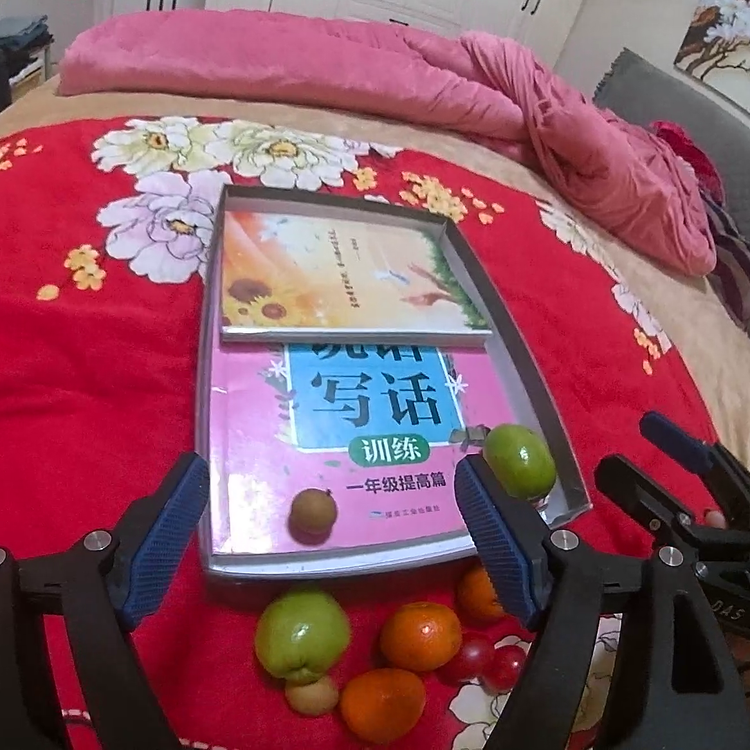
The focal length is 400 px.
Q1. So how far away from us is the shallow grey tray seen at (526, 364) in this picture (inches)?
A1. 10.8 inches.

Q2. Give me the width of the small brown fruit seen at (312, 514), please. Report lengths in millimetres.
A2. 23 millimetres.

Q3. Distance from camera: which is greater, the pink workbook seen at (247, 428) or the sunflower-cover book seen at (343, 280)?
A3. The sunflower-cover book.

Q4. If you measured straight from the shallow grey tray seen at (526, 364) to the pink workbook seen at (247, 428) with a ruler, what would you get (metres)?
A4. 0.204 metres.

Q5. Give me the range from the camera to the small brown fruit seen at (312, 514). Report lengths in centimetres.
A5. 17.5 centimetres.

